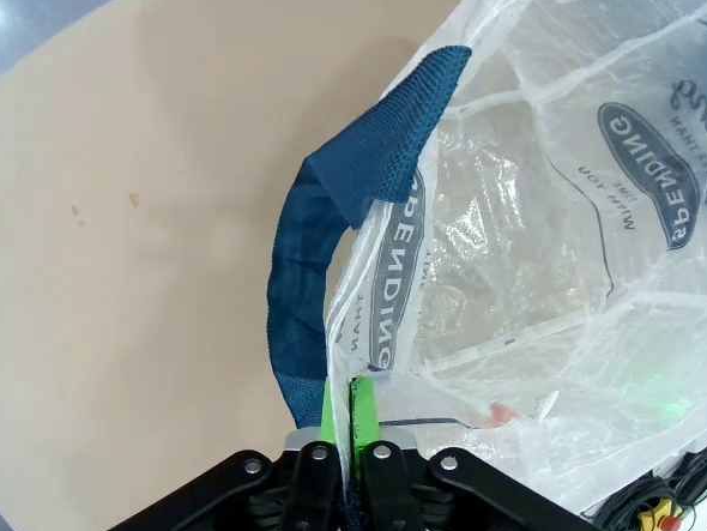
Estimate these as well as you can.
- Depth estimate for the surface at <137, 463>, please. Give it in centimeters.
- Maybe 35.1 cm.
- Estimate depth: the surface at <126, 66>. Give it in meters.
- That's 0.325 m.
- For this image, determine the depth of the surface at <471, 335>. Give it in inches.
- Depth: 12.9 in.
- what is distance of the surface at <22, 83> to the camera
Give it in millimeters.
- It's roughly 304 mm from the lens.
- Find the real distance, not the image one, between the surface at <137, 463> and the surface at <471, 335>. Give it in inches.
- 13.1 in
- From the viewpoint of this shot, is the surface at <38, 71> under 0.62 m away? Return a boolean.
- True
